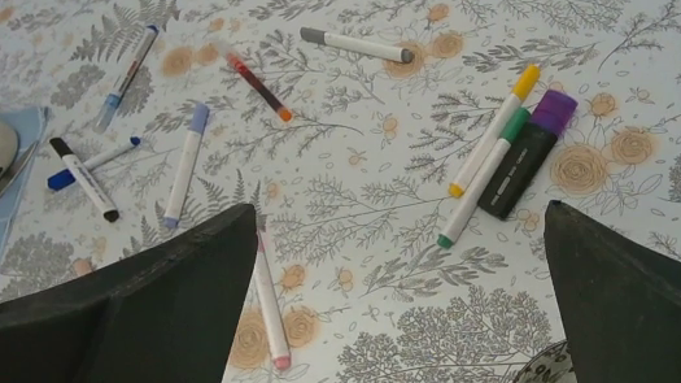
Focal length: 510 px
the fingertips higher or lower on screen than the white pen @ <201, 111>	Lower
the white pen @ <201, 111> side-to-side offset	Left 0.201 m
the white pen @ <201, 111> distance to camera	0.502 m
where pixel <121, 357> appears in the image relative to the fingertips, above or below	Below
